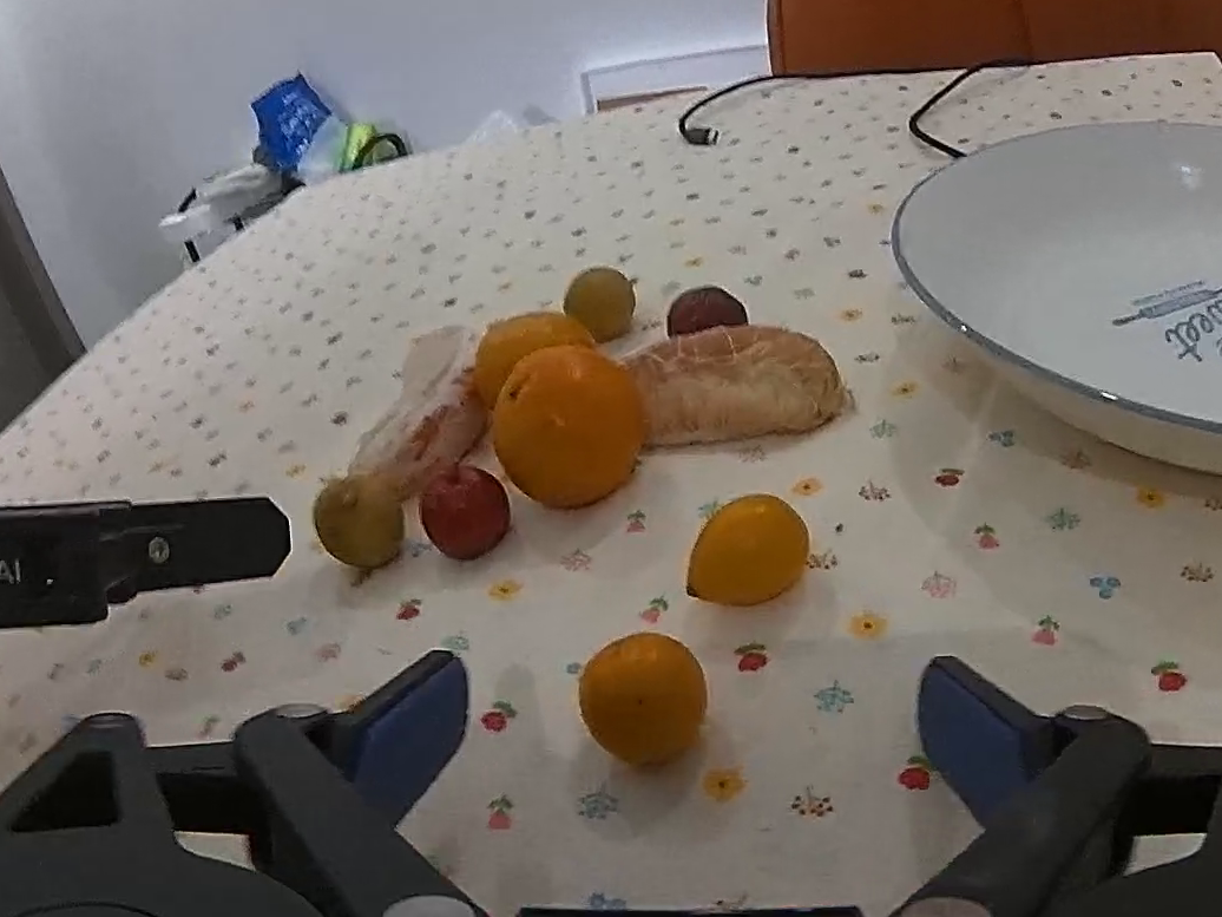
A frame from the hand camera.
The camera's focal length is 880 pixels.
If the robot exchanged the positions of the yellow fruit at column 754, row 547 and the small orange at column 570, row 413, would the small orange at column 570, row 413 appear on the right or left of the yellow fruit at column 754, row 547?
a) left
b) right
b) right

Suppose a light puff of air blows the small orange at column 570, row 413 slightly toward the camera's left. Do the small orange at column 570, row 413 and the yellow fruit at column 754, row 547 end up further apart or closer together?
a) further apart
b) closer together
a) further apart

